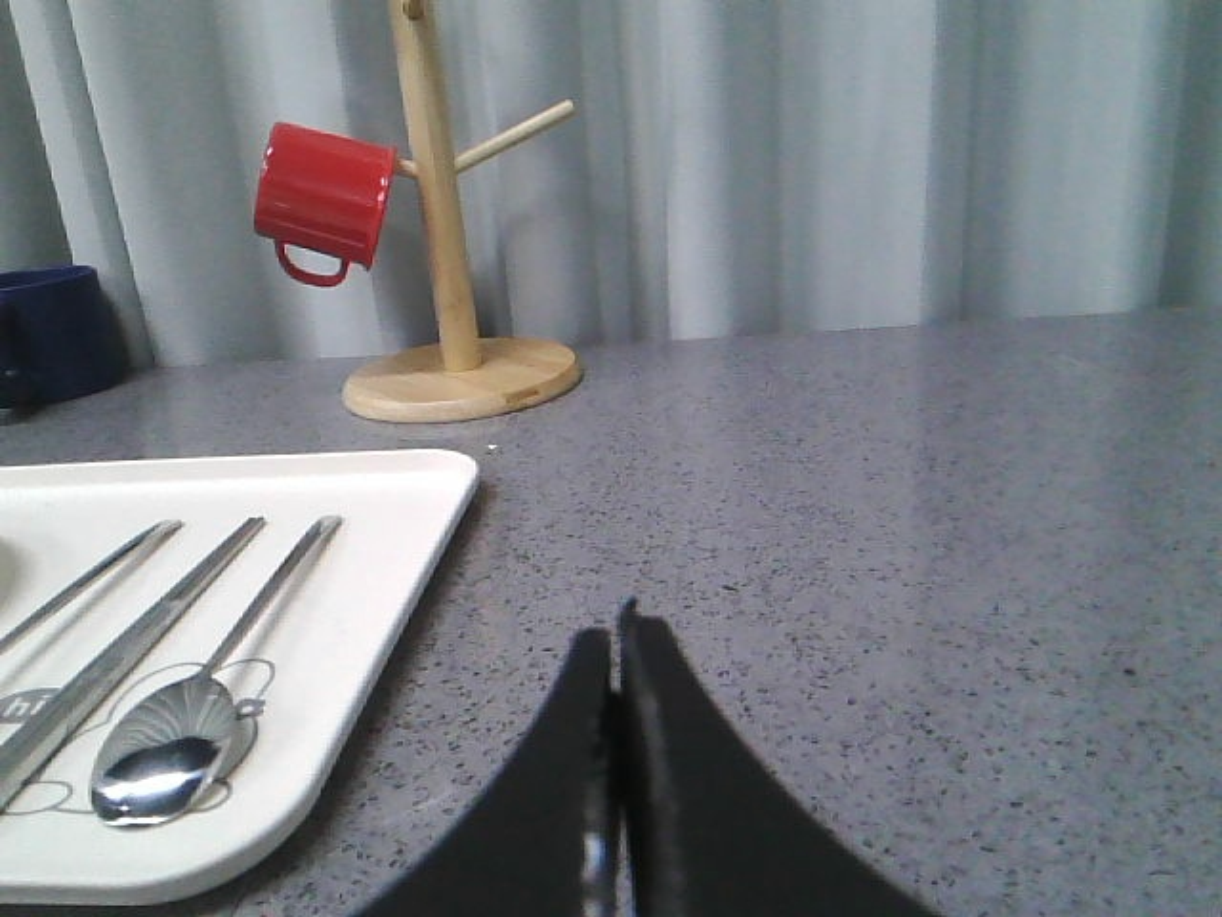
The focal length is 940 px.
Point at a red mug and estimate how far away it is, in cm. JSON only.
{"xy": [325, 182], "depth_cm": 51.0}
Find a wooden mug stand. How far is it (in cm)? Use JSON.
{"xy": [464, 377], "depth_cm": 58.0}
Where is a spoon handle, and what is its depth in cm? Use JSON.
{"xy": [319, 533], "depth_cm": 40.2}
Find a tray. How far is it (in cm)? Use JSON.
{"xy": [312, 660], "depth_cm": 31.8}
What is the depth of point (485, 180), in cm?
64.7
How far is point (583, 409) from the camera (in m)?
0.542
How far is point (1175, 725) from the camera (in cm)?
25.7
